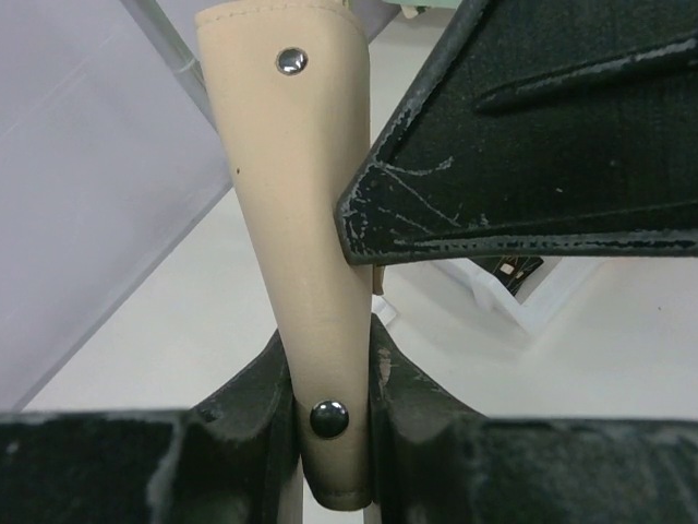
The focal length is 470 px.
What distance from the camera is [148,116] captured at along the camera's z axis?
0.591 meters

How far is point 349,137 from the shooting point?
10.0 cm

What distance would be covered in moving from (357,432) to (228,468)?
0.173 ft

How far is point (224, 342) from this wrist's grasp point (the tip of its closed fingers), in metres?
0.435

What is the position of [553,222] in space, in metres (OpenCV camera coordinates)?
(0.031, -0.006, 0.071)

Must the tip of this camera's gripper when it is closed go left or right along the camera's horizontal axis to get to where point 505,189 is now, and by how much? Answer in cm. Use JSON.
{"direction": "right", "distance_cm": 2.9}

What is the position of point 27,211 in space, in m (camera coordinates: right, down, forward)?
(-0.376, -0.059, 0.542)

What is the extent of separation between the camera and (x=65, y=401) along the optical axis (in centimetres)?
59.6

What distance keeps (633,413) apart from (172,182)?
0.595 metres

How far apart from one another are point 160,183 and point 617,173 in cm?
65.5

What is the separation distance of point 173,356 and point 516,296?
1.309 feet

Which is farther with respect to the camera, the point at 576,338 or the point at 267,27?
the point at 576,338

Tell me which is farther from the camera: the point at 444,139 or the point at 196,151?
the point at 196,151

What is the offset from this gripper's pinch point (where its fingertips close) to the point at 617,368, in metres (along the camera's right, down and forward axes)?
(0.229, 0.070, 0.246)

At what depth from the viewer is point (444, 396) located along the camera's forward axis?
0.277ft

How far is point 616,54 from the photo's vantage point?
61mm

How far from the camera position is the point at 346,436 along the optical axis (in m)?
0.094

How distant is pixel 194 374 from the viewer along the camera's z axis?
1.782ft

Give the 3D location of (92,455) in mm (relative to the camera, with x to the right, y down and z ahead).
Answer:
(-18, 14, 33)

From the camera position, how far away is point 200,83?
392 mm

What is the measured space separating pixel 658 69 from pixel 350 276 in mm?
61

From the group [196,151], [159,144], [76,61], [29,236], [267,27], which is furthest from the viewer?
[196,151]

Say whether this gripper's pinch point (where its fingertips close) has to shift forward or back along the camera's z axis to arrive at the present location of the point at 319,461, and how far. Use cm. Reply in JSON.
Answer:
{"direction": "back", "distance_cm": 5.4}

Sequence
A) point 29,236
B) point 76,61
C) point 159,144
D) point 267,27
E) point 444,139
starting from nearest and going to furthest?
point 444,139, point 267,27, point 76,61, point 29,236, point 159,144

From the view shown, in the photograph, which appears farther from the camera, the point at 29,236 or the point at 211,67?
the point at 29,236

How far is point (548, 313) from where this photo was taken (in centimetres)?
40.9
